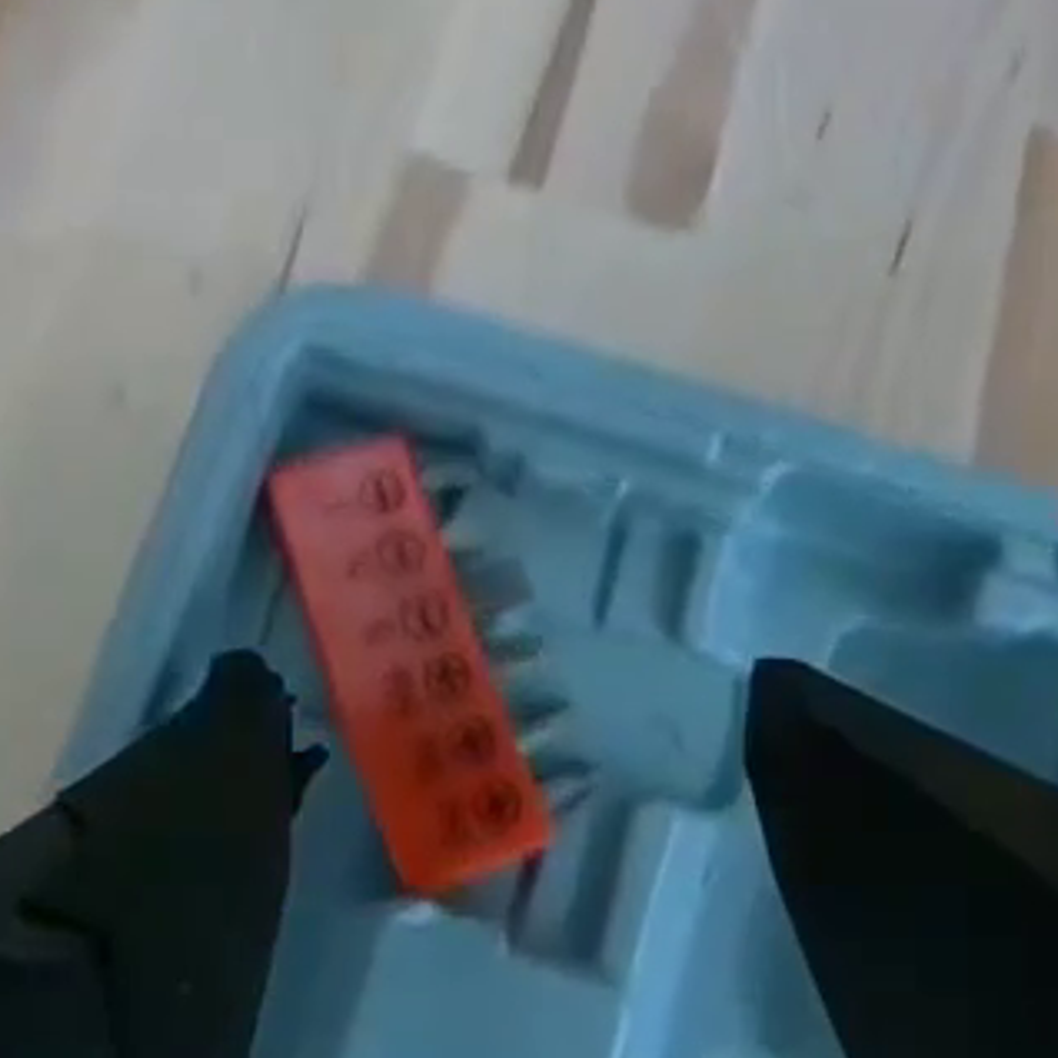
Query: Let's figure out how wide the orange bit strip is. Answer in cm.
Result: 1.9 centimetres.
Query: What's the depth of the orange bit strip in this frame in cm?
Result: 12.3 centimetres.
